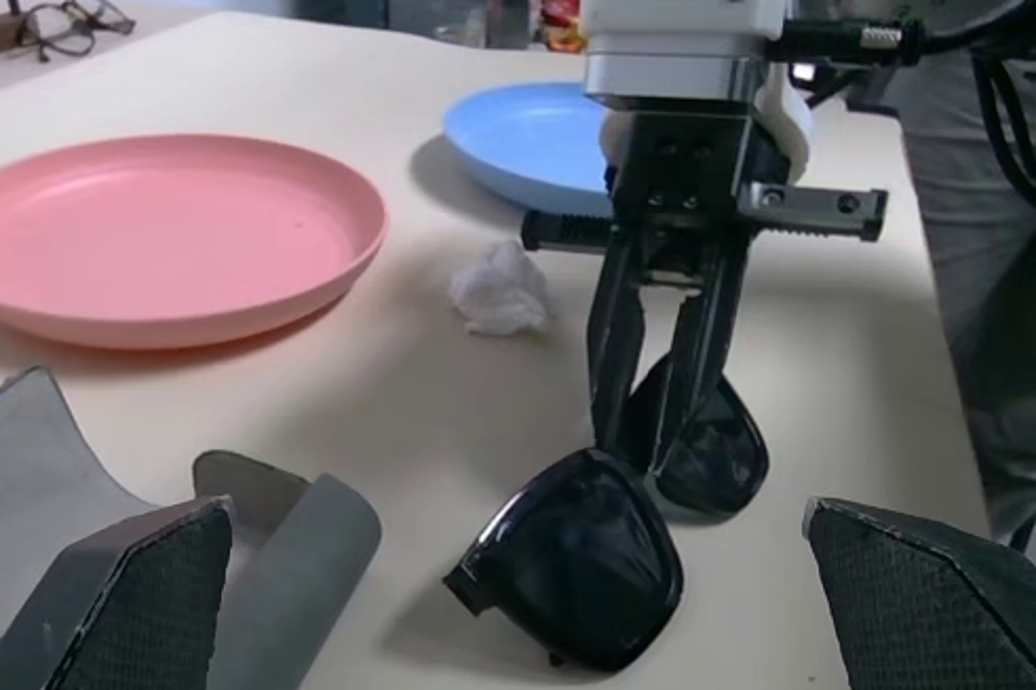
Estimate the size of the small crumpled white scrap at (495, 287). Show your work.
Actual span ≈ 3.7 cm
Endpoints: (475, 259), (526, 332)
Span in the image = sqrt((526 - 475)^2 + (332 - 259)^2) = 89 px
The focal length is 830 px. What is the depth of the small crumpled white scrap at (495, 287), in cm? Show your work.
Depth = focal length * actual span / span in the image = 830 * 3.7 / 89 = 34.5 cm
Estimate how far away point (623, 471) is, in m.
0.225
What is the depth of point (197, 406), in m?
0.285
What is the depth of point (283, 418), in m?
0.282
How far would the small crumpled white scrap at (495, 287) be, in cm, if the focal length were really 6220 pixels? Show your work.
Depth = focal length * actual span / span in the image = 6220 * 3.7 / 89 = 258.6 cm
